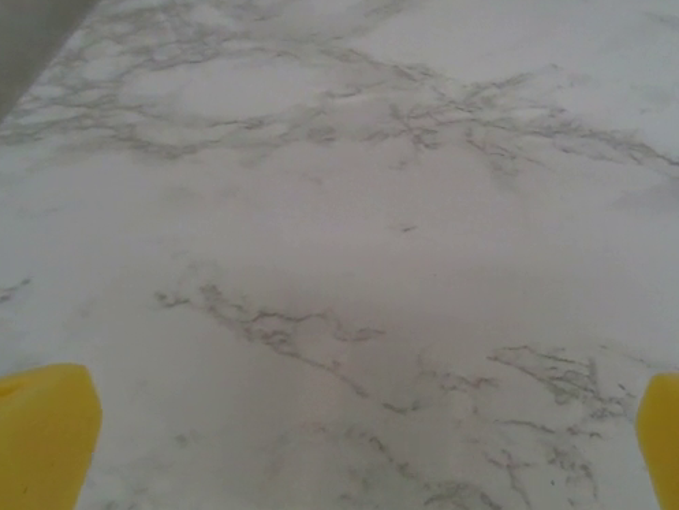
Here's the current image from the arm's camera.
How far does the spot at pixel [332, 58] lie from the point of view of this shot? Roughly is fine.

Around 31 cm

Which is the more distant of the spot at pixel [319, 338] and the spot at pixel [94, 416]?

The spot at pixel [319, 338]

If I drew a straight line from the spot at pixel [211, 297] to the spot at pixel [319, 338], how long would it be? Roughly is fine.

Around 5 cm

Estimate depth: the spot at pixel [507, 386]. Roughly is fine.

Around 19 cm

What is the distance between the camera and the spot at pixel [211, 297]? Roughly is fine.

Around 23 cm

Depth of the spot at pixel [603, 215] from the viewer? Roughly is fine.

Around 23 cm

